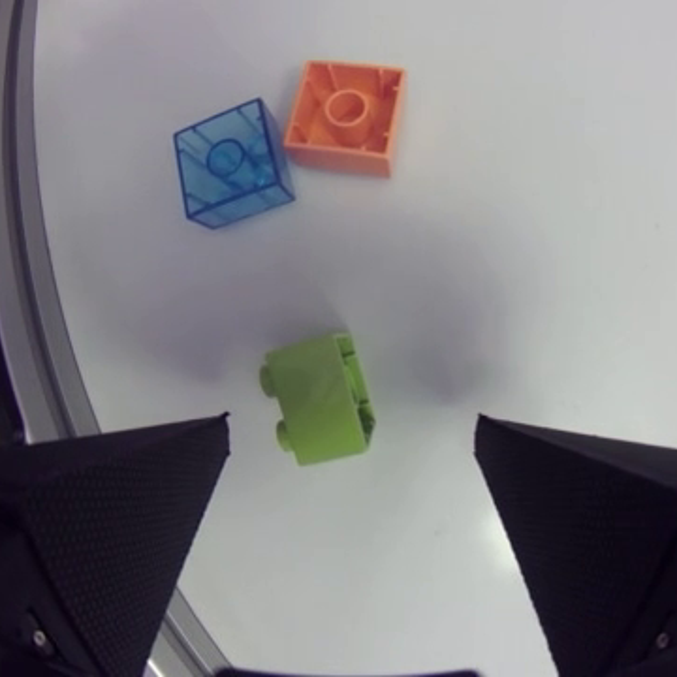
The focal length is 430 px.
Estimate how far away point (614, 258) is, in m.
0.13
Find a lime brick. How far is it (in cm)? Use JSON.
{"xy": [320, 397], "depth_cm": 10.7}
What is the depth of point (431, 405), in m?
0.13
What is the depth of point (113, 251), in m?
0.15
